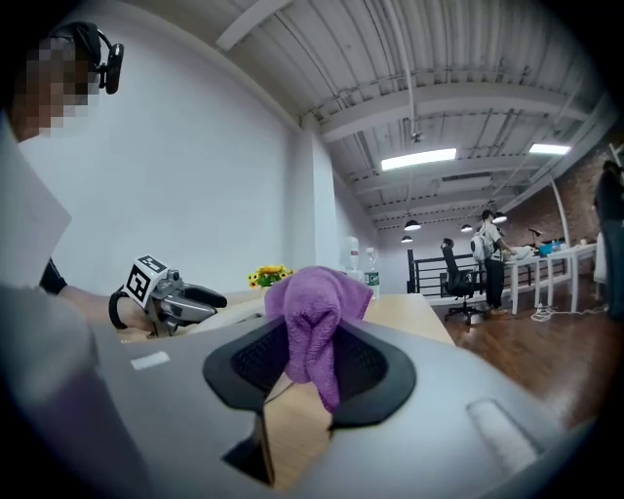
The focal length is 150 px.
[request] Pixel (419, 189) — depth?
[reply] 3.49 m
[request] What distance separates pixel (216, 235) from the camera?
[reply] 0.82 m
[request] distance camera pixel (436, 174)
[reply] 2.45 m
